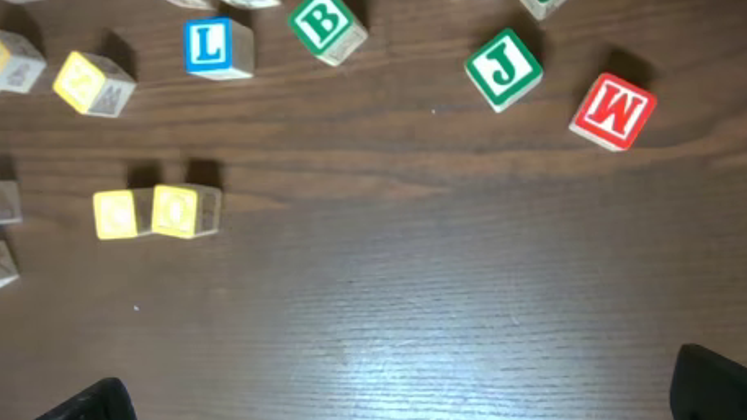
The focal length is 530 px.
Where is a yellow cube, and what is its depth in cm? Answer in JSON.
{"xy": [187, 205], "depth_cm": 32.5}
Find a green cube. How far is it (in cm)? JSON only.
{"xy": [504, 67], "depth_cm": 27.4}
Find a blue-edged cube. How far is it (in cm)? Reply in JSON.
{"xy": [216, 38], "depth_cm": 31.1}
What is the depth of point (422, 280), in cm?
32.5
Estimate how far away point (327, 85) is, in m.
0.329
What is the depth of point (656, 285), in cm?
29.4
